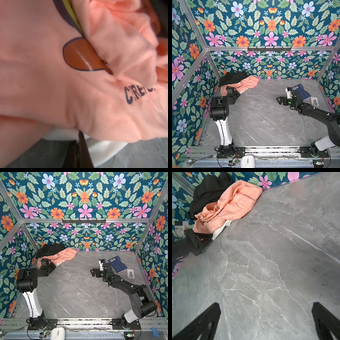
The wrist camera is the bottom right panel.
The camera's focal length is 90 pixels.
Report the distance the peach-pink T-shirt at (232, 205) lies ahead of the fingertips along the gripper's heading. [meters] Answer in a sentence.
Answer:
Measured along the approach axis, the fingertips are short of the peach-pink T-shirt at (232, 205) by 0.38 m.
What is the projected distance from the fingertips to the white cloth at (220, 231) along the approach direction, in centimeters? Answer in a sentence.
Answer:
The forward distance from the fingertips along the gripper's axis to the white cloth at (220, 231) is 35 cm.
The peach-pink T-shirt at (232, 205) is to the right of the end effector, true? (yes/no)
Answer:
no
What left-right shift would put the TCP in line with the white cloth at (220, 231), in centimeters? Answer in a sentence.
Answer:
Relative to the jaws, the side-to-side position of the white cloth at (220, 231) is 19 cm to the left.
